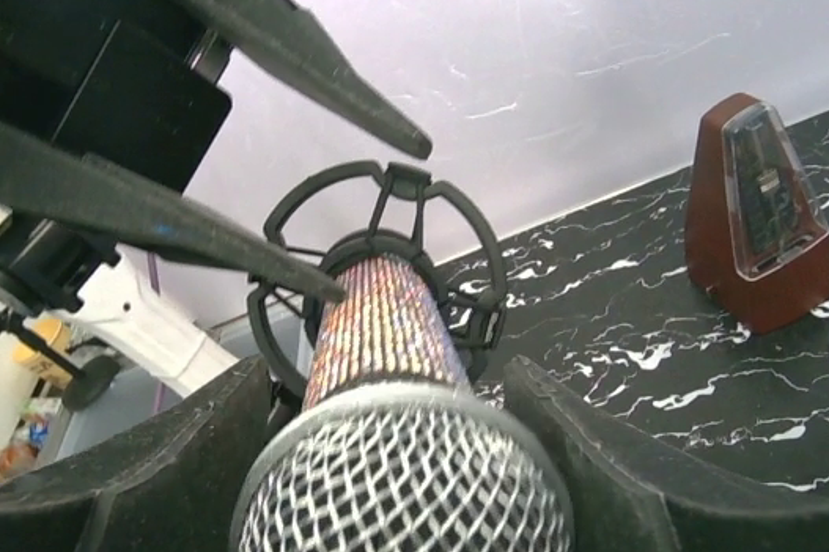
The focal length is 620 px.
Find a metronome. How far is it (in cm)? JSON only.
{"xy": [758, 241], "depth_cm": 49.5}
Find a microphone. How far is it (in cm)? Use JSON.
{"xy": [401, 521], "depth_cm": 7.5}
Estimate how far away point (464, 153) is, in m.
0.761
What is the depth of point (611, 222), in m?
0.717
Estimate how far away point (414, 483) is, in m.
0.078
